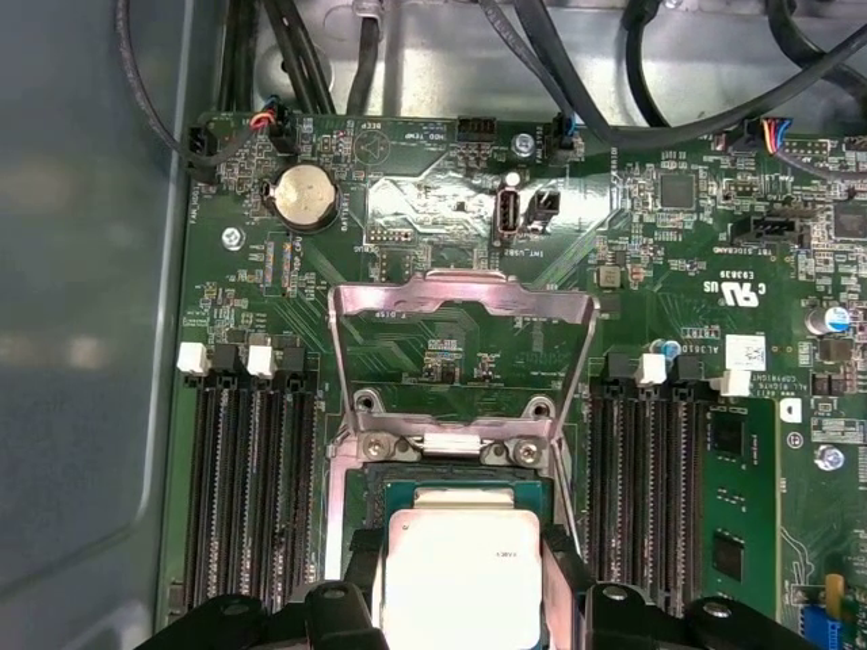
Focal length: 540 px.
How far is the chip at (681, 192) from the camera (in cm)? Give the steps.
True size ≈ 1.1 cm
Edges: (660, 192), (694, 192)
Size in pixels = 694 - 660 = 34 px
Distance = focal length × true size / size in pixels = 540 × 1.1 / 34 = 17.5 cm
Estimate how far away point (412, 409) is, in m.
0.17
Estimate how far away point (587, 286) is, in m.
0.17
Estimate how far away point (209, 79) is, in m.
0.19
